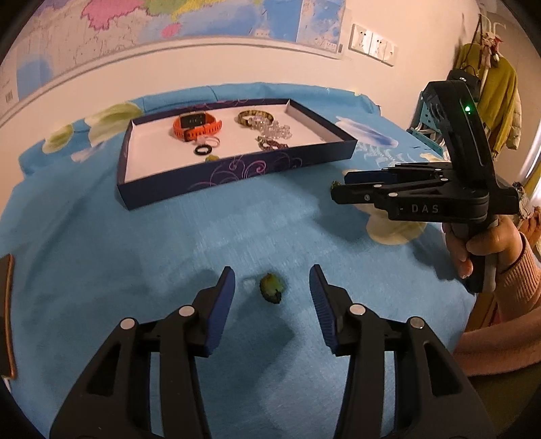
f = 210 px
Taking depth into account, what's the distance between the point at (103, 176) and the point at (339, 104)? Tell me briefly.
The Euclidean distance from the point at (103, 176) to the point at (339, 104) measures 57.2 centimeters.
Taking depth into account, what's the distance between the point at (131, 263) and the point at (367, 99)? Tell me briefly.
The Euclidean distance from the point at (131, 263) to the point at (367, 99) measures 73.2 centimeters.
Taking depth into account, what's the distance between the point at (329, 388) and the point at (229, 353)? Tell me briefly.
The Euclidean distance from the point at (329, 388) to the point at (229, 353) measures 6.7 centimeters.
